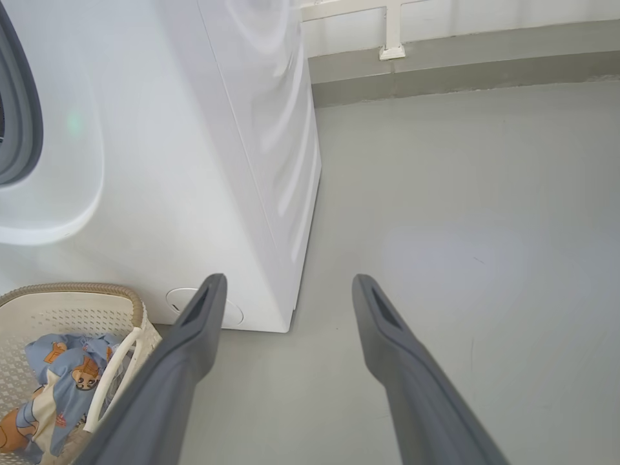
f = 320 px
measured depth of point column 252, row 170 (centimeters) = 30.0
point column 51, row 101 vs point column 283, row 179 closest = point column 51, row 101
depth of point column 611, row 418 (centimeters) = 33.0
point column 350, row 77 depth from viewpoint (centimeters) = 90.4
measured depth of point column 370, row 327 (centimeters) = 8.8
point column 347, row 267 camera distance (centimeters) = 52.2
